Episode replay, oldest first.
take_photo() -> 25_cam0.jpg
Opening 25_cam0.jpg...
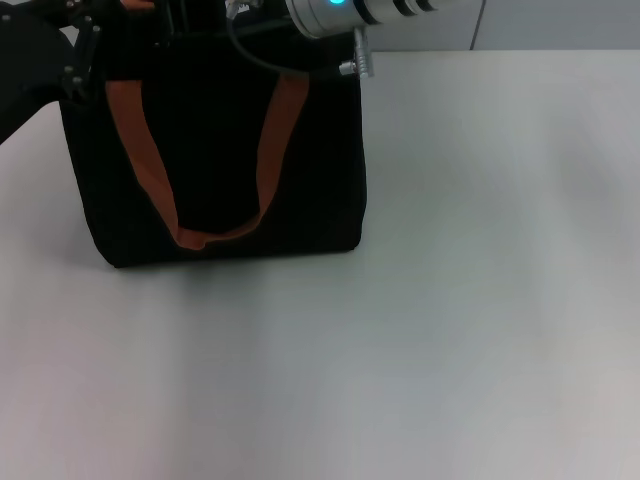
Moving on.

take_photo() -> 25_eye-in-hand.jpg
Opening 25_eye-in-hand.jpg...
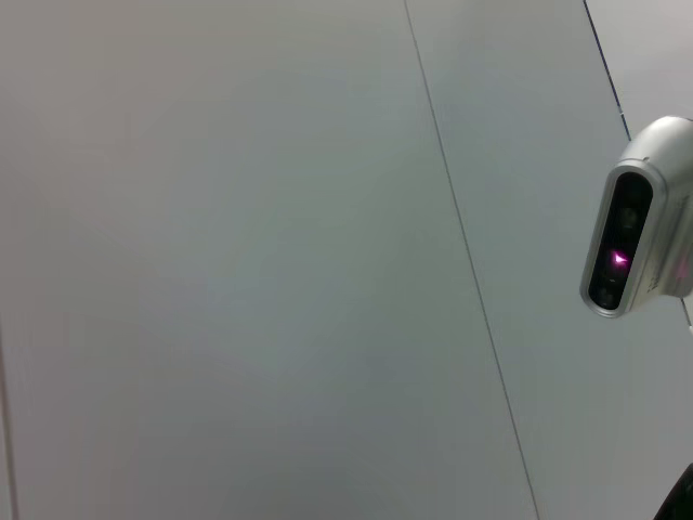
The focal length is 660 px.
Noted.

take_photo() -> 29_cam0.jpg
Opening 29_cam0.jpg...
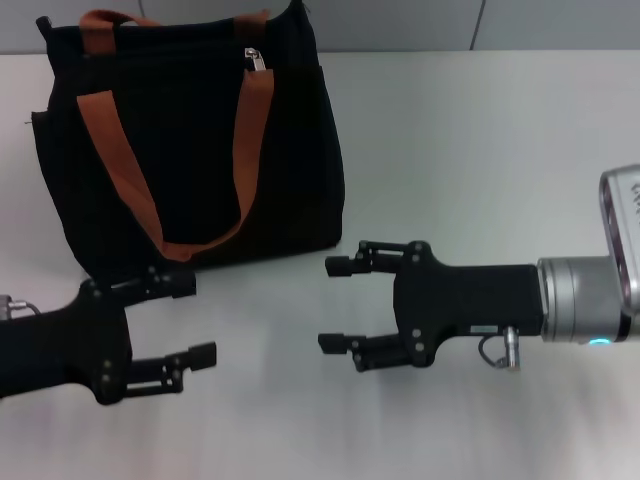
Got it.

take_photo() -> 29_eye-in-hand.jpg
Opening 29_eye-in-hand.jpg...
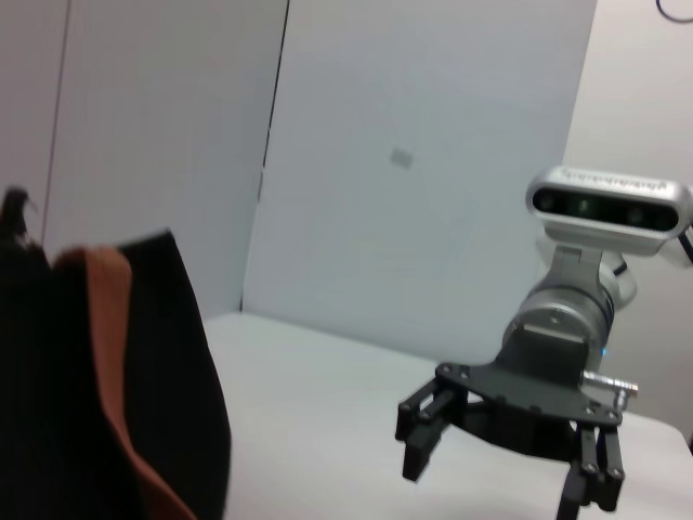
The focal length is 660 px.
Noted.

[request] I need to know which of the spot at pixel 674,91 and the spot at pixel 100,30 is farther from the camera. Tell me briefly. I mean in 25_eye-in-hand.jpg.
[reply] The spot at pixel 674,91 is more distant.
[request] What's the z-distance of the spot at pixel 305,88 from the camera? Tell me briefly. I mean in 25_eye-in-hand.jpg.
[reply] It's 52.1cm away.
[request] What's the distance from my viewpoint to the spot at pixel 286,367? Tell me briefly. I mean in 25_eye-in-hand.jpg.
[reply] Depth: 44.5cm.
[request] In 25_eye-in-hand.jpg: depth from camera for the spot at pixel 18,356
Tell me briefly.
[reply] 35.9cm, roughly.
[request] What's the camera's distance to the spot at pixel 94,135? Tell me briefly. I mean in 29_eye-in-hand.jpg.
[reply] The spot at pixel 94,135 sits about 60.5cm away.
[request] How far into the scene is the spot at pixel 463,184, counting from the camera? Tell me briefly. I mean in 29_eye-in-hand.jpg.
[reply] The spot at pixel 463,184 sits about 90.7cm away.
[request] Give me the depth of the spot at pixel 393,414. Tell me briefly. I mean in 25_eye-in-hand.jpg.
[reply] The spot at pixel 393,414 sits about 48.4cm away.
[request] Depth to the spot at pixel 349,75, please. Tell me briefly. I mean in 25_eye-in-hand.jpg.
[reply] 54.9cm, roughly.
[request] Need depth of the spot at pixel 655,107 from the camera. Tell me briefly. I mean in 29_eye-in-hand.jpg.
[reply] The spot at pixel 655,107 sits about 173.4cm away.
